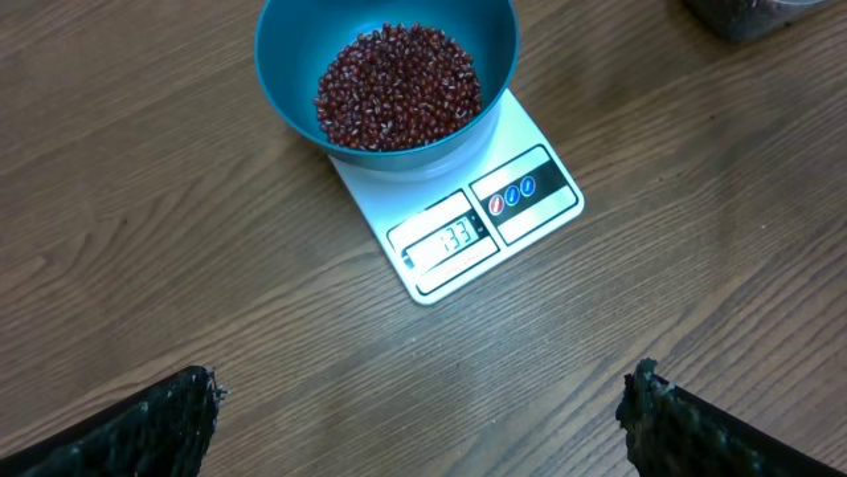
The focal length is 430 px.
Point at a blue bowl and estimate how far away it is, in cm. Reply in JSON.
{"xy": [307, 31], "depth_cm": 31.1}
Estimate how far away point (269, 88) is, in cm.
26.4
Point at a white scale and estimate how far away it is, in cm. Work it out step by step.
Location: (457, 212)
Endpoints: (376, 235), (544, 136)
Size in the image = √((544 - 376)² + (235 - 136)²) = 195 px
Actual size ≈ 15.2 cm
Depth = focal length · actual size / size in the image = 430 · 15.2 / 195 = 33.5 cm
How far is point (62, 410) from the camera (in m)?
0.314
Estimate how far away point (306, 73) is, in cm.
32.0
